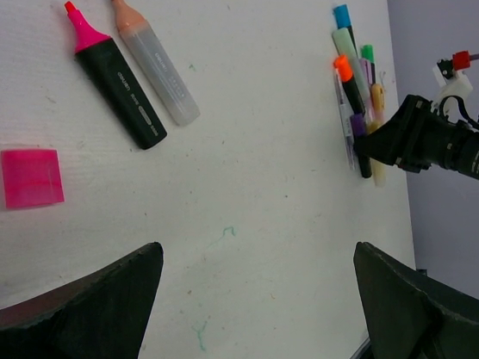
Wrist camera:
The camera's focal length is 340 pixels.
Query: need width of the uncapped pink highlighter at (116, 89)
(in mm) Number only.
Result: 25
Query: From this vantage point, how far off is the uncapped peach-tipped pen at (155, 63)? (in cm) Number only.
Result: 24.3
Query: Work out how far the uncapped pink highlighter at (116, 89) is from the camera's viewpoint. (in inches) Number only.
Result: 8.6
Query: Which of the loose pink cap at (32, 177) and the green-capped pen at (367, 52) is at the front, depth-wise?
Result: loose pink cap
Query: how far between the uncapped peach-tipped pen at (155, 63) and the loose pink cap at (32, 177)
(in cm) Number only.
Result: 11.6
